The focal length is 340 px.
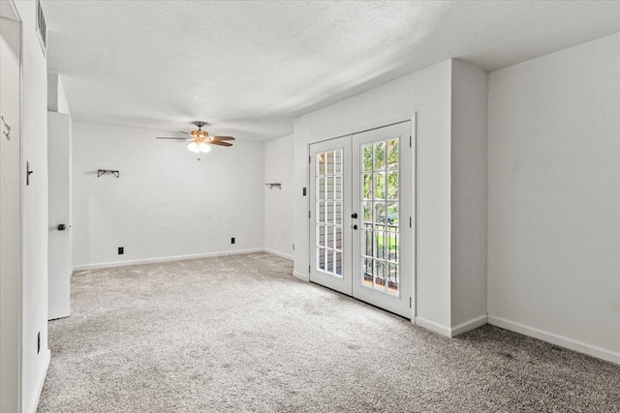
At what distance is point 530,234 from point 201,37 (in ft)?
10.6

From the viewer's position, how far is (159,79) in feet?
11.7

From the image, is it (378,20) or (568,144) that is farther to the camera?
(568,144)

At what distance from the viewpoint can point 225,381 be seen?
2318 millimetres

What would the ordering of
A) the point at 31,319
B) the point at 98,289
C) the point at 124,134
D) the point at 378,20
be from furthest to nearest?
the point at 124,134, the point at 98,289, the point at 378,20, the point at 31,319

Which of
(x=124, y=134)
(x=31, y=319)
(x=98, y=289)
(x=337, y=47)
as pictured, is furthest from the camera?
(x=124, y=134)

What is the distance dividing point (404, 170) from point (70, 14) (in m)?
3.01

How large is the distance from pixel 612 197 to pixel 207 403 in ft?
10.6

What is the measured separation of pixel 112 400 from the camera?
6.86 feet

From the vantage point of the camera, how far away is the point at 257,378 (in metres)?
2.35

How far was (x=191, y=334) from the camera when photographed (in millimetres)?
3105

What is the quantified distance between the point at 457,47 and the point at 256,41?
164 cm

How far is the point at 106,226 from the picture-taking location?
589 centimetres

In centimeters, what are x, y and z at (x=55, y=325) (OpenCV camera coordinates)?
(-246, 115, 330)

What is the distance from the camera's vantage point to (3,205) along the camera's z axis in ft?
5.45

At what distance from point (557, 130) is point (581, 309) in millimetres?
1481

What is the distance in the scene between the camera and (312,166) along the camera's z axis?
4.87 m

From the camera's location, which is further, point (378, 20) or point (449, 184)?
point (449, 184)

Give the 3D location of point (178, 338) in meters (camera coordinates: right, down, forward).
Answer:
(-1.17, 1.17, 3.02)

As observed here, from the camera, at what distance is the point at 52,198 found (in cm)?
354

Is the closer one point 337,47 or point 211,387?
point 211,387

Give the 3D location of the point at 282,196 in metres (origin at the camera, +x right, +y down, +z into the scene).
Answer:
(-0.57, -0.20, 7.04)

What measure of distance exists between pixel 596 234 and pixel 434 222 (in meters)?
1.20
